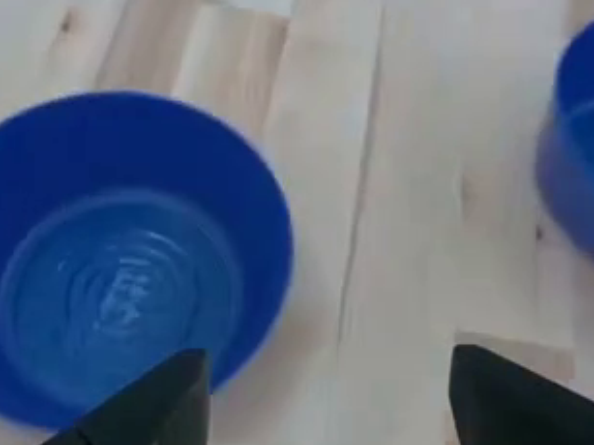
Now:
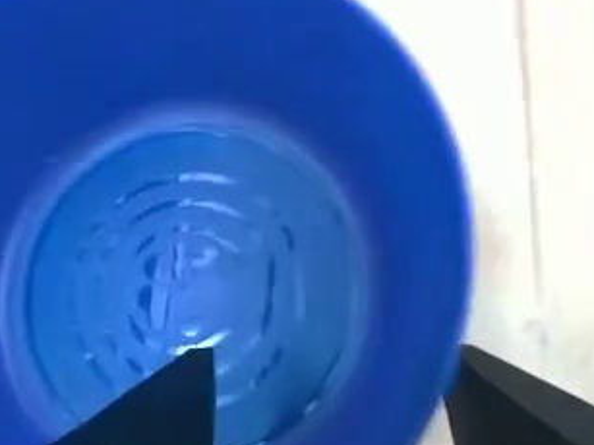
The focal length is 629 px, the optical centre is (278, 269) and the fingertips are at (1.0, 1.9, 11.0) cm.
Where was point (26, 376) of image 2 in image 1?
[9, 340]
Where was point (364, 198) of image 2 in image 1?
[244, 264]
